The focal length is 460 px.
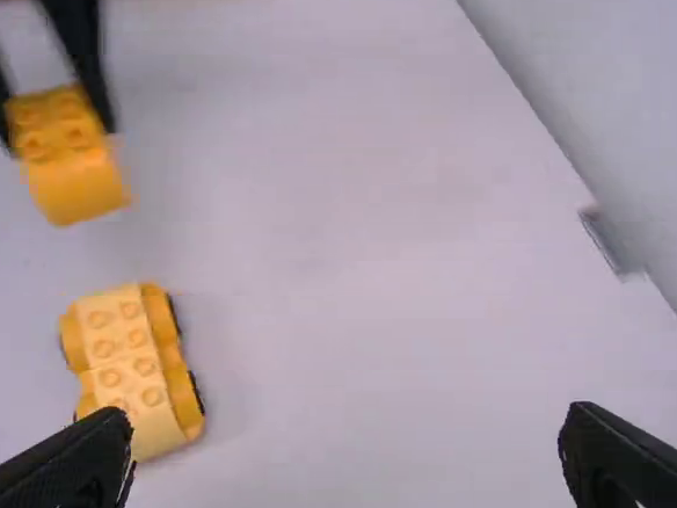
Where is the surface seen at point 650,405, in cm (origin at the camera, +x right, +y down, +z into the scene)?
(22.3, 10.8, 31.5)

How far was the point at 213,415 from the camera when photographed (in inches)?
10.20

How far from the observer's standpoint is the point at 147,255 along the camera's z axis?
0.297 m

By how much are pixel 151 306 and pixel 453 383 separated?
192 millimetres

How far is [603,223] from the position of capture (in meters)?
0.403

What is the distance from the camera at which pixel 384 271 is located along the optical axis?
0.325 m

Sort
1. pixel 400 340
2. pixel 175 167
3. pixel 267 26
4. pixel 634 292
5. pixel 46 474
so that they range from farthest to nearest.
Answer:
1. pixel 267 26
2. pixel 634 292
3. pixel 175 167
4. pixel 400 340
5. pixel 46 474

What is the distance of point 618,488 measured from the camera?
0.079 metres

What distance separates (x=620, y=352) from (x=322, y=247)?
0.235m

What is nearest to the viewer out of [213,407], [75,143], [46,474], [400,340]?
[46,474]

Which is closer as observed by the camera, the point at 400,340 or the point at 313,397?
the point at 313,397

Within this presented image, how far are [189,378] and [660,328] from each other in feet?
1.149

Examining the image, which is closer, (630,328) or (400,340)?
(400,340)

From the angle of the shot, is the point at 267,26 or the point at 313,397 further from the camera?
the point at 267,26

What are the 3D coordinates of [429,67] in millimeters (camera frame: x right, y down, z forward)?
(88, -180, 442)

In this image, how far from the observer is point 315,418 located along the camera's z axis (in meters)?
0.269

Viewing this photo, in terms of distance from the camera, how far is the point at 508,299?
1.097 ft

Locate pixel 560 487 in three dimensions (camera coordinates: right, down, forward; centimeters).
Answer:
(13.9, 14.6, 27.6)

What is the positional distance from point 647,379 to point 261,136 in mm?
344

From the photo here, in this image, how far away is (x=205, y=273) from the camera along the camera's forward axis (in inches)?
11.78

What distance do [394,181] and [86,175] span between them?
0.236 m

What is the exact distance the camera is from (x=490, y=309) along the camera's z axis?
1.074 feet

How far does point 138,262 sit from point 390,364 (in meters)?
0.175
